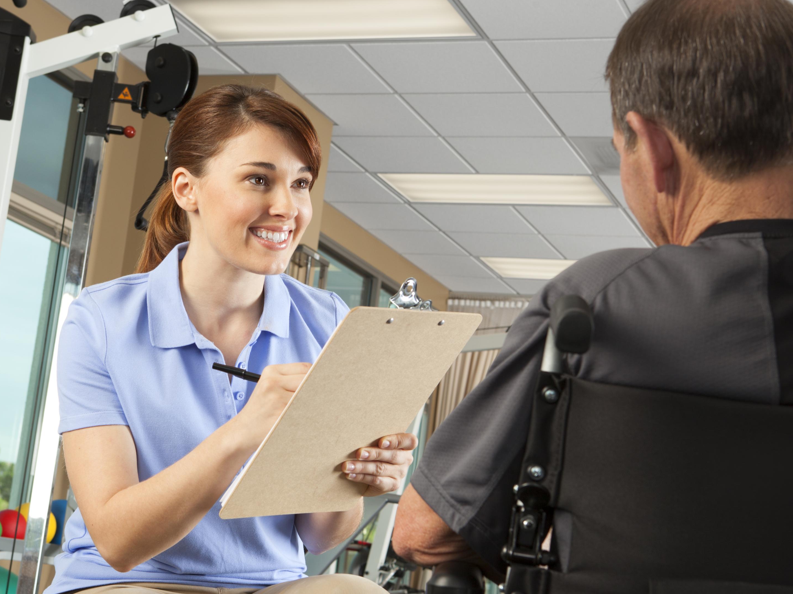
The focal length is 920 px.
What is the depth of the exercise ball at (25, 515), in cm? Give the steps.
Edge pixels: (22, 503), (54, 536)
Real size ≈ 12.5 cm
Size in the image = √((54 − 22)² + (536 − 503)²) = 46 px
Depth = focal length × real size / size in the image = 920 × 12.5 / 46 = 250.0 cm
